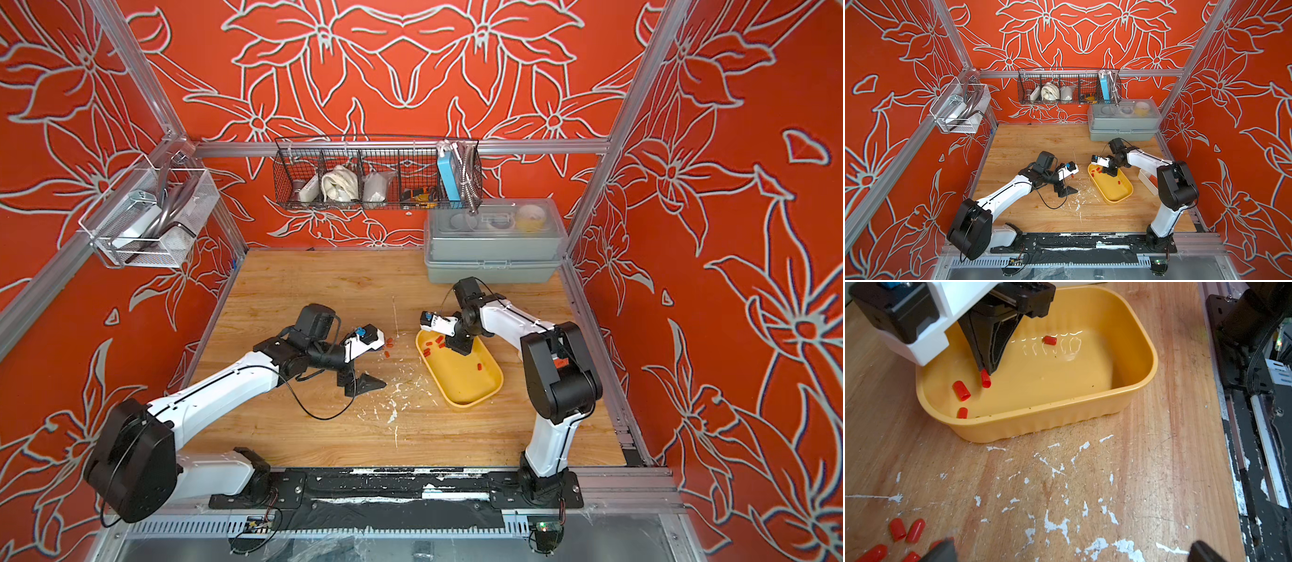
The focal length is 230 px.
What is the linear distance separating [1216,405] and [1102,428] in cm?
16.4

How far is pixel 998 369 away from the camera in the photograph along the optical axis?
12.15 inches

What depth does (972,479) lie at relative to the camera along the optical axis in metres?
0.241

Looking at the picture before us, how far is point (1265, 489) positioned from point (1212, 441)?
7.2 centimetres

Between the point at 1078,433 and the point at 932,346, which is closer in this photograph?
the point at 932,346

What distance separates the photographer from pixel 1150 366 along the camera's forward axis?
0.837 ft

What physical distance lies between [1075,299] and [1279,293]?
0.812ft

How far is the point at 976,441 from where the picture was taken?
0.248 metres

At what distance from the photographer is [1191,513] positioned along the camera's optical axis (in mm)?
246

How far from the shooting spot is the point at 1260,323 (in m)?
0.322

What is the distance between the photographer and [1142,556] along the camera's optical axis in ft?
0.730

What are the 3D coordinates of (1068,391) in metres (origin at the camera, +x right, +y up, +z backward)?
(0.001, 0.037, -0.303)

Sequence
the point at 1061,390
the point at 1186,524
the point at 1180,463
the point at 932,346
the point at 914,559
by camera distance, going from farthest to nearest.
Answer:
the point at 1061,390 → the point at 1180,463 → the point at 1186,524 → the point at 914,559 → the point at 932,346

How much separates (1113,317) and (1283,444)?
26.4cm

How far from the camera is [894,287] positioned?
129 mm

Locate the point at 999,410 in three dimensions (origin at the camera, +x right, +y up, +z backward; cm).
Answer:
(-8.3, 1.3, -28.0)

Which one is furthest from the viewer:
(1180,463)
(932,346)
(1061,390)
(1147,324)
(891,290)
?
(1147,324)

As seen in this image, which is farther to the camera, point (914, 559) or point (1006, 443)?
point (1006, 443)

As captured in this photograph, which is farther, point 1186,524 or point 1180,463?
point 1180,463

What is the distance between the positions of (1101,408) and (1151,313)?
233 mm

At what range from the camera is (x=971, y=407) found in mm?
279

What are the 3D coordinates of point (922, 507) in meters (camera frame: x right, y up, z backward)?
(-0.139, -0.076, -0.225)

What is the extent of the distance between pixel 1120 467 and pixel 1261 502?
0.160m
